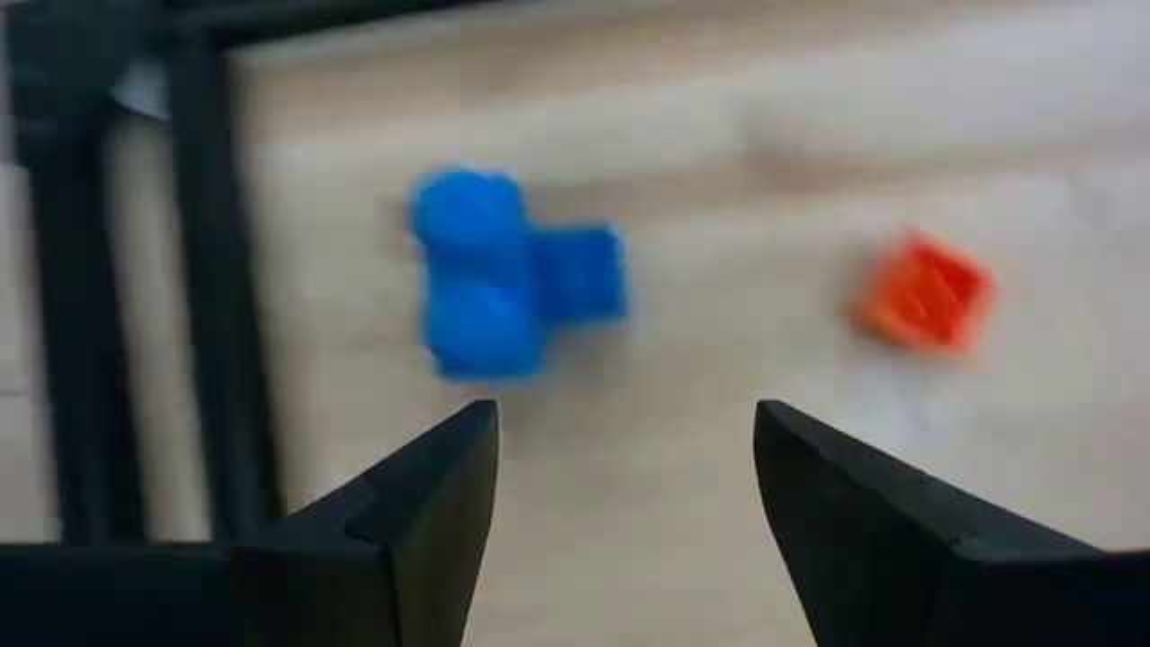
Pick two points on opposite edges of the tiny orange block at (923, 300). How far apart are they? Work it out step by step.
Physical size ≈ 3.7 cm
Edge pixels: (899, 346), (952, 248)
Size in pixels = √((952 - 899)² + (346 - 248)²) = 111 px
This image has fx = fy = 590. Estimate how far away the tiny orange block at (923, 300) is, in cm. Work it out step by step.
Distance from the camera = focal length · physical size / size in pixels = 590 · 3.7 / 111 = 19.7 cm
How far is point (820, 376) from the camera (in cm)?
21.6
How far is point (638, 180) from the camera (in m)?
0.222
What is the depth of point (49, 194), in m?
0.210
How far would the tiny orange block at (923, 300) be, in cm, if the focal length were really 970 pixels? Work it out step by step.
Distance from the camera = focal length · physical size / size in pixels = 970 · 3.7 / 111 = 32.3 cm
